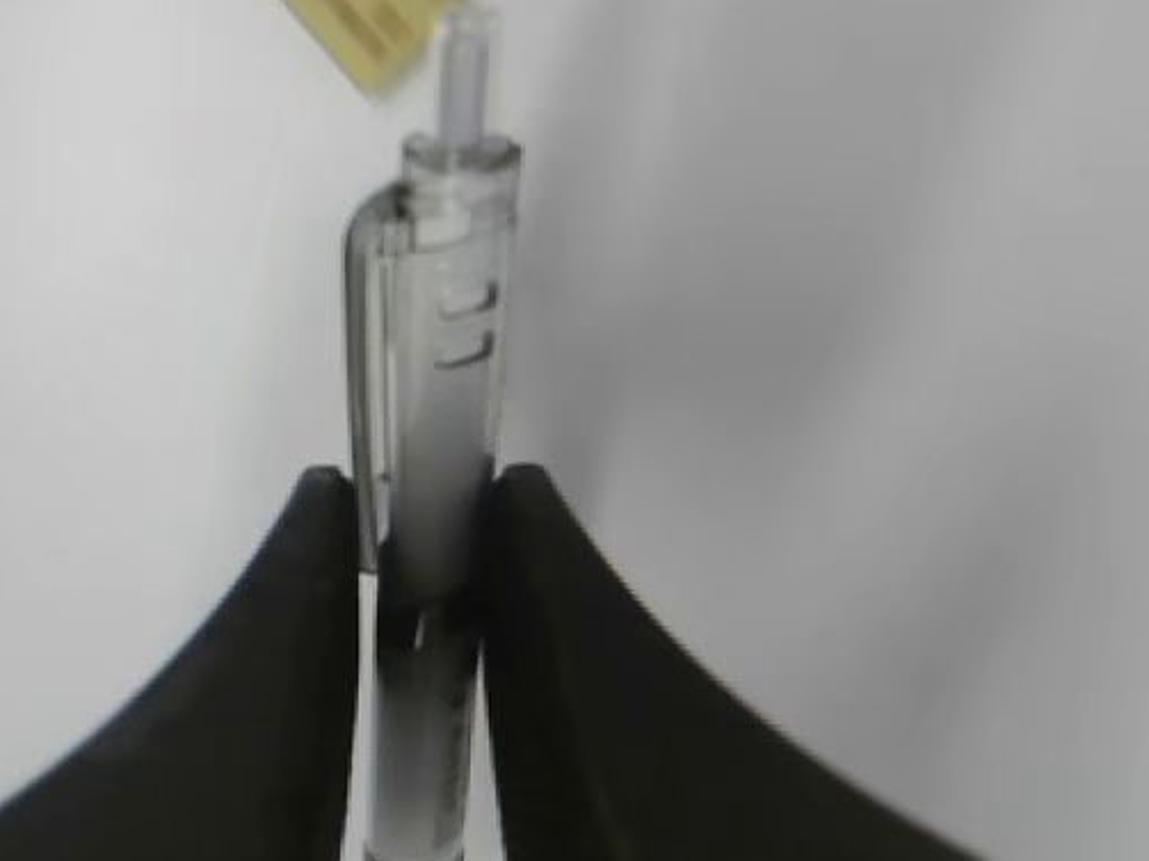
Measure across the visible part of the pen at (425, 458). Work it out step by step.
Actual size: about 1.4 cm
Opposite edges: (354, 452), (492, 464)
Size in the image = sqrt((492 - 354)^2 + (464 - 452)^2) = 139 px
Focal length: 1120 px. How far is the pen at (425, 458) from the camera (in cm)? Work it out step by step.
Depth = focal length * actual size / size in the image = 1120 * 1.4 / 139 = 11.3 cm
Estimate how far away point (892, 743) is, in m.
0.220
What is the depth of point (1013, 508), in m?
0.204
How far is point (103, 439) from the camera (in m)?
0.196
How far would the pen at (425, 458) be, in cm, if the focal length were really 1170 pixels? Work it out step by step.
Depth = focal length * actual size / size in the image = 1170 * 1.4 / 139 = 11.8 cm
